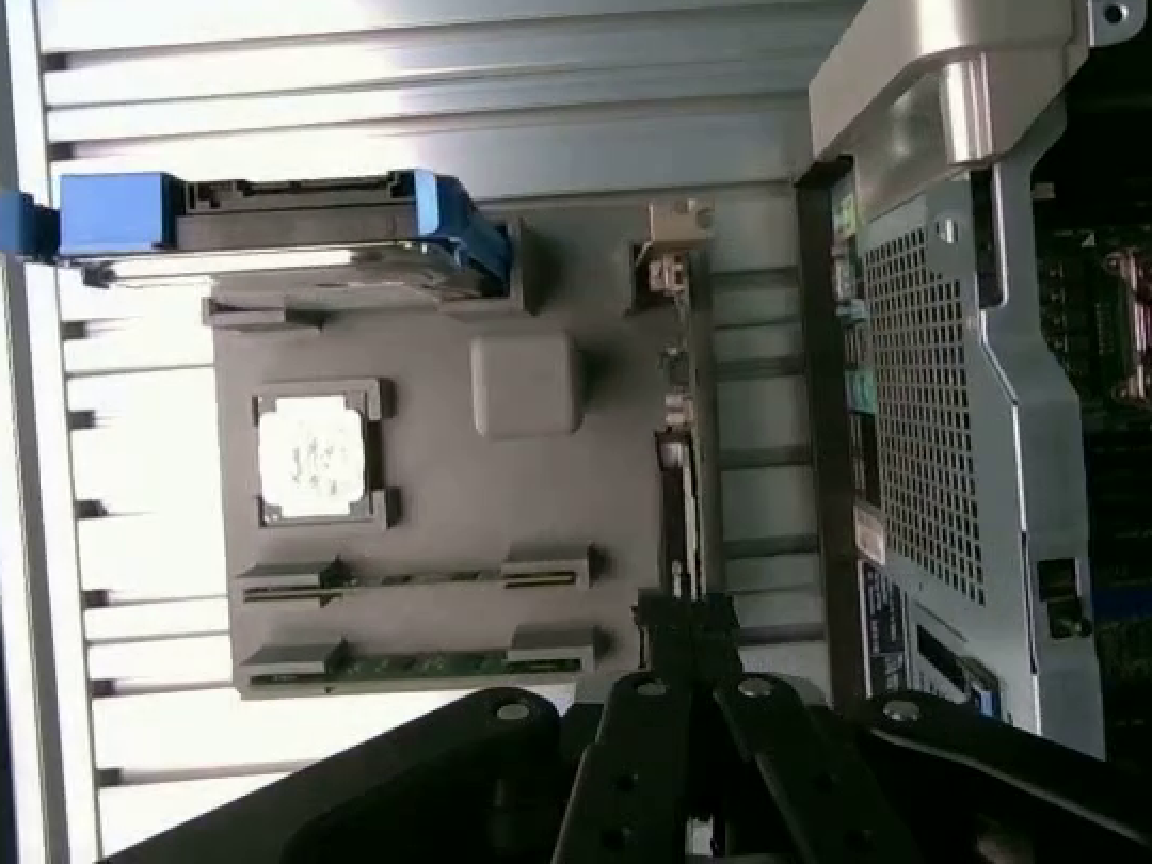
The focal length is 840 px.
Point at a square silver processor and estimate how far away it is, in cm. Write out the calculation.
Position in the image: (318, 427)
Endpoints: (319, 382), (324, 522)
Apparent size = √((324 - 319)² + (522 - 382)²) = 140 px
Real size ≈ 5.9 cm
Distance = focal length × real size / apparent size = 840 × 5.9 / 140 = 35.4 cm
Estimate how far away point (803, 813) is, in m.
0.078
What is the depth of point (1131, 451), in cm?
35.6
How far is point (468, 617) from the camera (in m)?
0.363
